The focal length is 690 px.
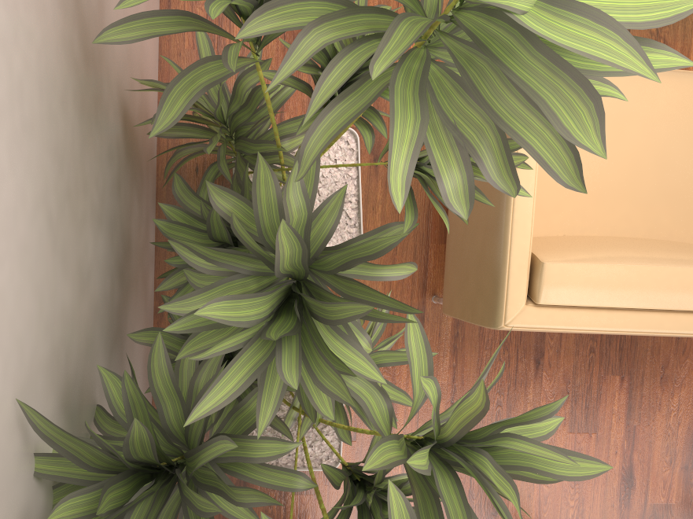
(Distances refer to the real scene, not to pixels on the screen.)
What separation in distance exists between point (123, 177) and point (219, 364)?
0.76 meters

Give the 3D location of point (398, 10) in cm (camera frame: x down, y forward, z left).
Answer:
(-92, 270, -19)

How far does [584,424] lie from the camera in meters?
2.81

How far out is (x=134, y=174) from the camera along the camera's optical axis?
7.13 ft

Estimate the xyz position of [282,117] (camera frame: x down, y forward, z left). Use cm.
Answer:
(-53, 265, 24)

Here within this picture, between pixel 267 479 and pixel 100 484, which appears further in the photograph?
pixel 267 479

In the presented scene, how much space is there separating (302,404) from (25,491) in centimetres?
59

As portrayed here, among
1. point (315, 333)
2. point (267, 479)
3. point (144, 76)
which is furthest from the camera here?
point (144, 76)

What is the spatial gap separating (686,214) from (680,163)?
6.8 inches

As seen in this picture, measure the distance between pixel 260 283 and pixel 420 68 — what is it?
623mm

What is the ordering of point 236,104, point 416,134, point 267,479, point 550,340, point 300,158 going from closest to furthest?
point 416,134
point 300,158
point 267,479
point 236,104
point 550,340

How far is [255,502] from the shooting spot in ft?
4.34

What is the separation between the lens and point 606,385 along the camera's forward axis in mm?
2816

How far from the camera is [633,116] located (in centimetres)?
236

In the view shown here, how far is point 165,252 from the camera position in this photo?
2.60 m

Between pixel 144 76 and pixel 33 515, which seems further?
pixel 144 76

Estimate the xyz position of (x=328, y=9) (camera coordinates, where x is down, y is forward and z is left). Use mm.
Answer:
(-394, 1143, 29)

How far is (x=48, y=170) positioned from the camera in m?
1.31

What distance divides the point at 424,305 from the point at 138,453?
1618 mm

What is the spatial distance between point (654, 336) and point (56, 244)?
2375 millimetres

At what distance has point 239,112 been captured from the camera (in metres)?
2.00

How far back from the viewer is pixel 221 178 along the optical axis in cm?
263

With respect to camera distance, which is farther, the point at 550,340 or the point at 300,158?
the point at 550,340
